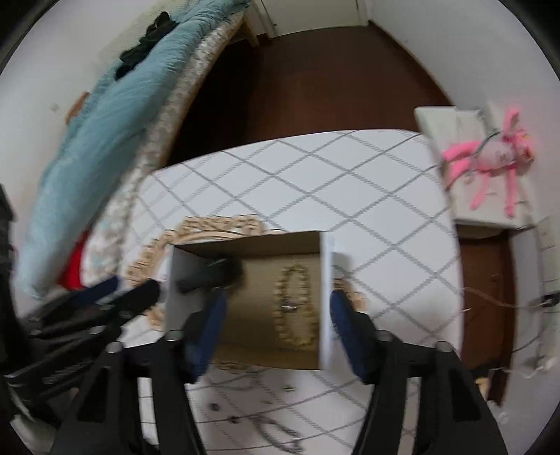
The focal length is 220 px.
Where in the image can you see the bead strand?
[296,308]

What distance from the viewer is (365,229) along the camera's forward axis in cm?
23.9

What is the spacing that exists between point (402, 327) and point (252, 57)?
1.863m

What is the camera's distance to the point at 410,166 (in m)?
0.240

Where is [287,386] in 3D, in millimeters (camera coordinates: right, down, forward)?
(10, 175, 211)

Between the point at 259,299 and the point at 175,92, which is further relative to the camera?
the point at 175,92

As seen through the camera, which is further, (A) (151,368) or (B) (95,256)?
(B) (95,256)

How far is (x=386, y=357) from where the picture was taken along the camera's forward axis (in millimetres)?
63

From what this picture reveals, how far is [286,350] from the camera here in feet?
0.723

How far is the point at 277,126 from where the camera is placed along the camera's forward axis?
0.910 metres

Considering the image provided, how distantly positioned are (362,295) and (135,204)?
45.8 centimetres

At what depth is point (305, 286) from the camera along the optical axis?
0.775 ft

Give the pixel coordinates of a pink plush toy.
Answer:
(497, 157)

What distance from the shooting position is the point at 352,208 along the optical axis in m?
0.251

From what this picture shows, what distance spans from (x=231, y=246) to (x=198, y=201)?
0.482ft

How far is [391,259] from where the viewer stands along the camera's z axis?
219mm

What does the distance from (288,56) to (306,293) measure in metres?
1.597

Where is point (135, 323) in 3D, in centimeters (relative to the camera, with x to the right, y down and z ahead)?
(-25.8, 15.4, 30.4)

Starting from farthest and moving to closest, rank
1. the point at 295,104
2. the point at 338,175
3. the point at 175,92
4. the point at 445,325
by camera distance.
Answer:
the point at 295,104
the point at 175,92
the point at 338,175
the point at 445,325
